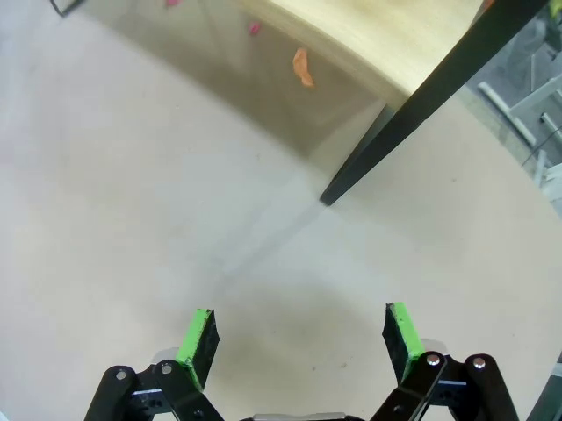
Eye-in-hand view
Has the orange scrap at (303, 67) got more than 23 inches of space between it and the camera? No.
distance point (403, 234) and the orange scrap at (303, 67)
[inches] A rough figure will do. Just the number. 7
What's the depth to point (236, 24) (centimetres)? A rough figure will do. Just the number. 29
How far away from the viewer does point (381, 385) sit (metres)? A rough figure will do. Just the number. 0.24
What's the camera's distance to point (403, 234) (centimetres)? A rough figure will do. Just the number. 26
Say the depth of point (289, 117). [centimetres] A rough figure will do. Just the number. 27
